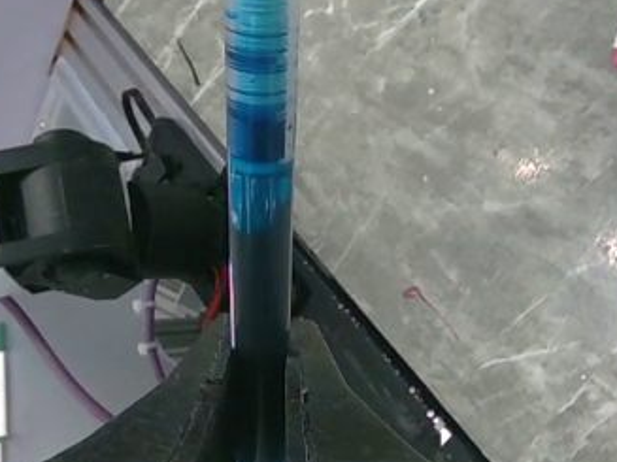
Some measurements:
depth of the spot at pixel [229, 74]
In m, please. approximately 0.097 m
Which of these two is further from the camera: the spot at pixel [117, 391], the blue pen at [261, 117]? the spot at pixel [117, 391]
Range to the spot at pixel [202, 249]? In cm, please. approximately 46.9 cm
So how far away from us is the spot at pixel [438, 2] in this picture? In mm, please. approximately 380 mm
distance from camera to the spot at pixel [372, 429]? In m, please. approximately 0.088 m
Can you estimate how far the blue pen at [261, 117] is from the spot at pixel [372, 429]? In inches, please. approximately 1.7 in
